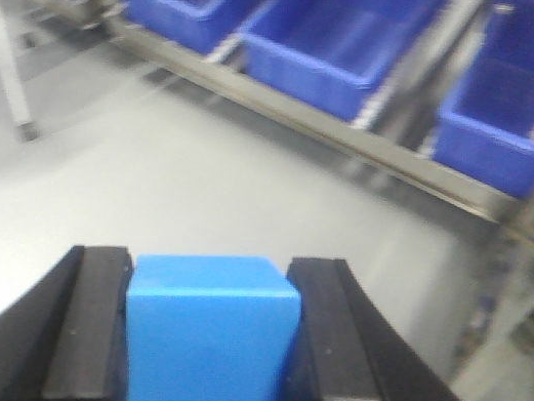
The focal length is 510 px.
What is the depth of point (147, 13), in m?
1.52
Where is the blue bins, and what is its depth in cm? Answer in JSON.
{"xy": [330, 18], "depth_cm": 155.0}
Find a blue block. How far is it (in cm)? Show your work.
Pixel: (213, 358)
Edges: (128, 351), (288, 354)
Size in the image = √((288 - 128)² + (354 - 351)²) = 160 px
Actual size ≈ 3.4 cm
Distance = focal length × actual size / size in the image = 510 × 3.4 / 160 = 10.8 cm
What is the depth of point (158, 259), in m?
0.12
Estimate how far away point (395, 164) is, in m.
1.25
